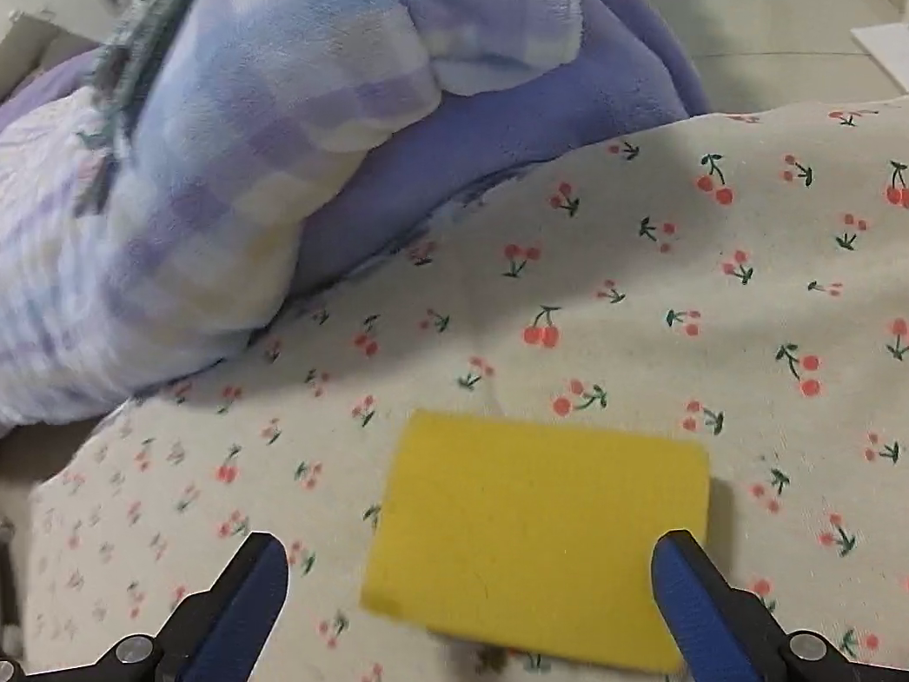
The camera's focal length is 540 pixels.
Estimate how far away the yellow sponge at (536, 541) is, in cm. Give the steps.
Actual span: about 5.7 cm
Endpoints: (518, 648), (556, 425)
Apparent span = sqrt((556 - 518)^2 + (648 - 425)^2) = 226 px
Distance = focal length * actual span / apparent span = 540 * 5.7 / 226 = 13.6 cm
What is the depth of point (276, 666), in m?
0.17
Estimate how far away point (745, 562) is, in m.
0.13
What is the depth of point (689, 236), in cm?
17.3
